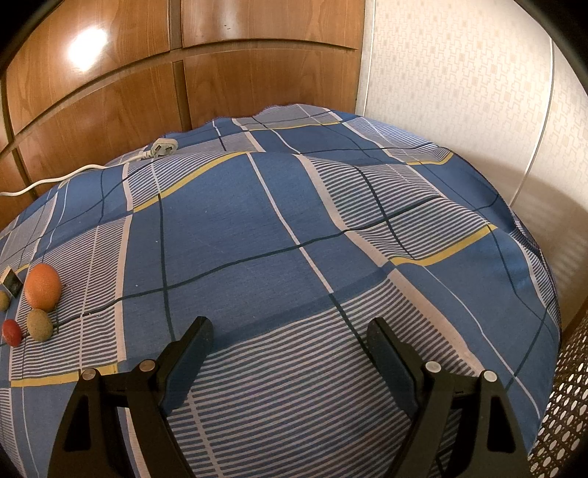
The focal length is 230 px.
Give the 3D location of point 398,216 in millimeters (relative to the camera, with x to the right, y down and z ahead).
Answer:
(88, -32, 166)

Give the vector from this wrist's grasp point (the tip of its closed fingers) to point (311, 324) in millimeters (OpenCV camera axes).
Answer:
(11, 0, -12)

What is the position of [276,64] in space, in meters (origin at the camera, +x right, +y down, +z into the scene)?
(-0.024, -0.369, 0.317)

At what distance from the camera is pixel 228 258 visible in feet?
0.486

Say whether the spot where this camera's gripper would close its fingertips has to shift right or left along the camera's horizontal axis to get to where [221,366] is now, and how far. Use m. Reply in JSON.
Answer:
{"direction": "left", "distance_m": 0.035}

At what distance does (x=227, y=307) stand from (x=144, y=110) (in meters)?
0.394

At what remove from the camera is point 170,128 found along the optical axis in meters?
0.327

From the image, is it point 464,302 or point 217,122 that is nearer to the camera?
point 464,302

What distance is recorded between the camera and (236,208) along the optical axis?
180 mm

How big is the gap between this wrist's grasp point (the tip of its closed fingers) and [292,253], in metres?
0.045

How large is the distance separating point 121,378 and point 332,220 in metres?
0.170

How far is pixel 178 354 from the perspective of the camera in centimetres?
7.6

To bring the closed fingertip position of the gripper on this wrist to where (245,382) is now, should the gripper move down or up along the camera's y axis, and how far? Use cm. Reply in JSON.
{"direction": "down", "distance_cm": 2.4}

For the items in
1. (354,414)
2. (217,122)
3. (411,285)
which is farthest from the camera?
(217,122)

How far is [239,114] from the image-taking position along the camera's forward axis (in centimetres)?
37.0

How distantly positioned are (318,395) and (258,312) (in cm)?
5.5

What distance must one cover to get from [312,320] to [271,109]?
1.359 ft

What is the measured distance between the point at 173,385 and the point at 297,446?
5.9cm

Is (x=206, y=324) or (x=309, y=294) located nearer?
(x=206, y=324)

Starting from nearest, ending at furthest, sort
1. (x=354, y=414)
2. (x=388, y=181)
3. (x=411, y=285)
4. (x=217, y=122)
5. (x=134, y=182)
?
1. (x=354, y=414)
2. (x=411, y=285)
3. (x=388, y=181)
4. (x=134, y=182)
5. (x=217, y=122)

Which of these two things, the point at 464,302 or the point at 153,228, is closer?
the point at 464,302

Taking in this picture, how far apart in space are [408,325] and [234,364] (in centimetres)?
9.3

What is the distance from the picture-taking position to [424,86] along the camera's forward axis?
271mm

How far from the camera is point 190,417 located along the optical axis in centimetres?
8.0

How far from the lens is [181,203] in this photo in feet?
0.607

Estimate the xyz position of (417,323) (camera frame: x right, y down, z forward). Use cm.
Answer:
(6.7, 3.5, 10.1)

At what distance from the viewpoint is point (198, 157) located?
7.51 inches
